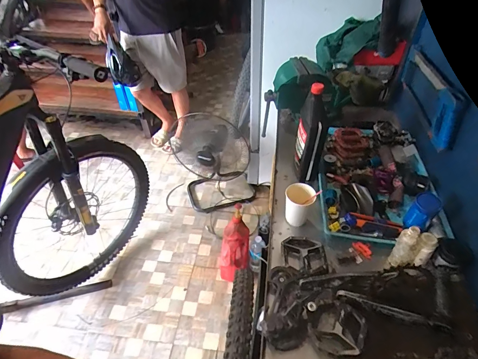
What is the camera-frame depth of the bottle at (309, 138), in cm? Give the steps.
Edges: (320, 82), (302, 182)
Physical size parallel to the image plane ≈ 27.6 cm
Apparent size = sqrt((320 - 302)^2 + (182 - 82)^2) = 102 px
Focal length ≈ 310 px
Distance from the camera = focal length * physical size / apparent size = 310 * 27.6 / 102 = 83.9 cm
